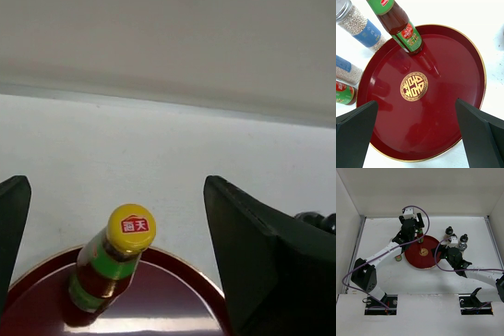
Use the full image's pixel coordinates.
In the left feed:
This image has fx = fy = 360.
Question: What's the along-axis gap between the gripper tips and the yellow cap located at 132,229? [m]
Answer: The yellow cap located at 132,229 is 0.03 meters ahead.

